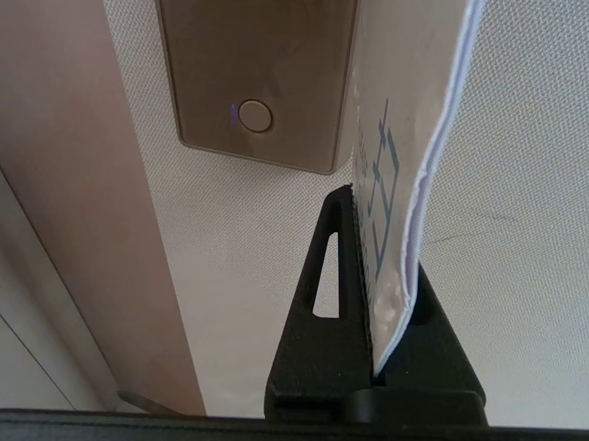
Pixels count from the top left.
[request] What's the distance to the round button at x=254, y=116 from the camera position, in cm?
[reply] 16.2 cm
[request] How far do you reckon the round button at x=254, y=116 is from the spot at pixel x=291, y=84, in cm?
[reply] 2.1 cm
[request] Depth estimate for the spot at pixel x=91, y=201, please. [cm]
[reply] 48.1 cm
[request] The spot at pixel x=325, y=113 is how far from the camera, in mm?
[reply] 153 mm
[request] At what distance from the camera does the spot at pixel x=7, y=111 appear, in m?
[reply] 0.431 m
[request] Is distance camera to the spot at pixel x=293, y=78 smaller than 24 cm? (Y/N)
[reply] Y
